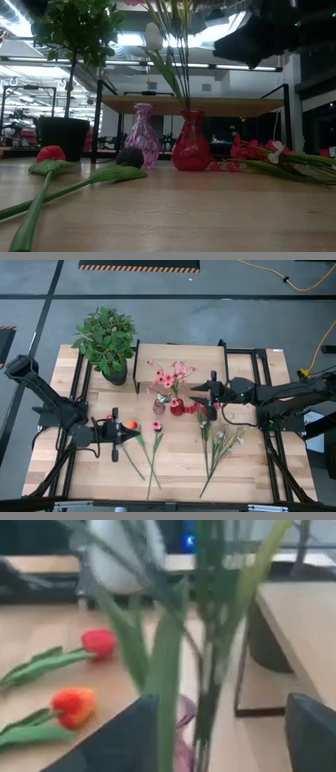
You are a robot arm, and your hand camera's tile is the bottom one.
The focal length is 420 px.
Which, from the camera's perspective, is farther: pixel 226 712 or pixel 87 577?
pixel 87 577

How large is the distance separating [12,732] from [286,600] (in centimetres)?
26.2

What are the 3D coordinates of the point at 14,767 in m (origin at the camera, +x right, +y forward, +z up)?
(-0.130, 0.364, -0.103)

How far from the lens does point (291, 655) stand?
0.270 meters

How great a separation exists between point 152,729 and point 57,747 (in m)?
0.318

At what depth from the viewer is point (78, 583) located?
2.044 ft

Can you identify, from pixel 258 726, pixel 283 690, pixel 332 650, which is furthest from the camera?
pixel 283 690

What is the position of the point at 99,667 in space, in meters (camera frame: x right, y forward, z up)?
(-0.078, 0.486, -0.024)

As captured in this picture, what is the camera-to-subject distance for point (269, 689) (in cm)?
45.8

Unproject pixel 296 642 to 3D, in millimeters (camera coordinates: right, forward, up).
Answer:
(85, 274, 2)

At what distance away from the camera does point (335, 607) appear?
314 millimetres

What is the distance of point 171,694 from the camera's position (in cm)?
18.7

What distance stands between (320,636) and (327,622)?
0.022 metres

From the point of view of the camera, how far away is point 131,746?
0.246 feet

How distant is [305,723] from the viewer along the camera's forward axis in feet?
0.297

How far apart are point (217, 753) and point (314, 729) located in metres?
0.307

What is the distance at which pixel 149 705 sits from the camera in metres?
0.096

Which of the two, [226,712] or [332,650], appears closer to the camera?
[332,650]

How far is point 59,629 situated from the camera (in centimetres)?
55.5

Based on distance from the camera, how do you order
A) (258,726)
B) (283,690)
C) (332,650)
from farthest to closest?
(283,690), (258,726), (332,650)

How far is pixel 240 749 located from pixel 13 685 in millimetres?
247

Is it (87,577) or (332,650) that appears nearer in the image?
(332,650)
